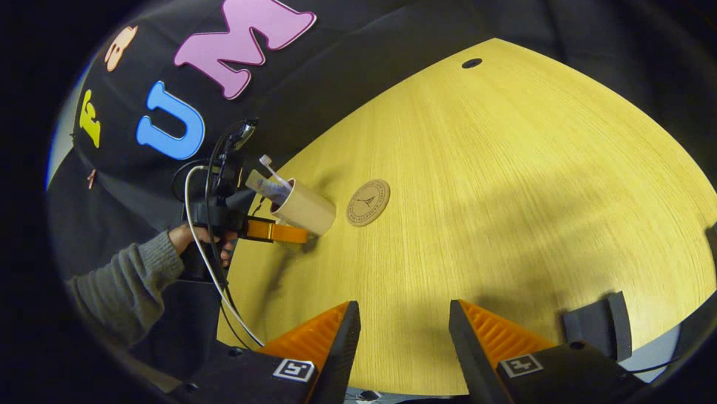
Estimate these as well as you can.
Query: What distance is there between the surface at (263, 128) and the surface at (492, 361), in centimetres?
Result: From the surface at (263, 128) to the surface at (492, 361) it is 82.7 cm.
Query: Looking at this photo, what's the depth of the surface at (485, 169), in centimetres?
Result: The surface at (485, 169) appears at a camera distance of 25.1 cm.
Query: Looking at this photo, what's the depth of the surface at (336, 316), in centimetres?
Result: From the lens, the surface at (336, 316) is about 12.7 cm away.
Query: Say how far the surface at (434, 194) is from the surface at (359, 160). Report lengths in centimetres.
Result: In the real scene, the surface at (434, 194) and the surface at (359, 160) are separated by 24.2 cm, point to point.
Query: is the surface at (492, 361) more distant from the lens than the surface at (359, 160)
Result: No
